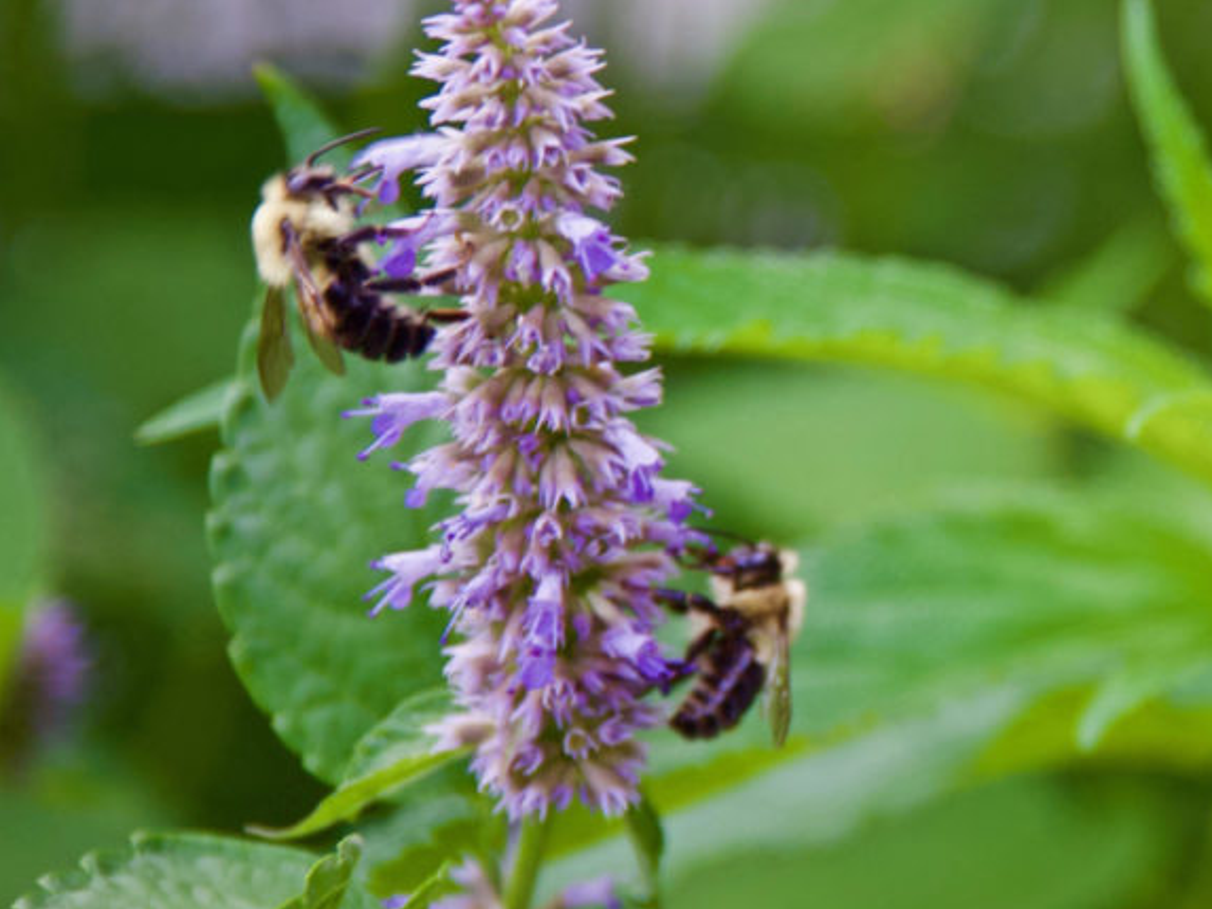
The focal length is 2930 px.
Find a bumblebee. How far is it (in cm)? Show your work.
Position in the image: (326, 275)
Endpoints: (290, 170), (366, 358)
Apparent span = sqrt((366 - 290)^2 + (358 - 170)^2) = 203 px
True span ≈ 1.5 cm
Depth = focal length * true span / apparent span = 2930 * 1.5 / 203 = 21.7 cm
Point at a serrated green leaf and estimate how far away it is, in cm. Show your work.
Position in the image: (908, 326)
Endpoints: (629, 288), (1208, 381)
Apparent span = sqrt((1208 - 629)^2 + (381 - 288)^2) = 586 px
True span ≈ 4.9 cm
Depth = focal length * true span / apparent span = 2930 * 4.9 / 586 = 24.5 cm
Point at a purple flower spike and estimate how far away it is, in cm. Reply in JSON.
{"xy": [531, 415], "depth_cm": 19.6}
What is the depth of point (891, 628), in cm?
26.3
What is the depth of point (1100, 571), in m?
0.275
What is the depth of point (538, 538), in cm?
19.7
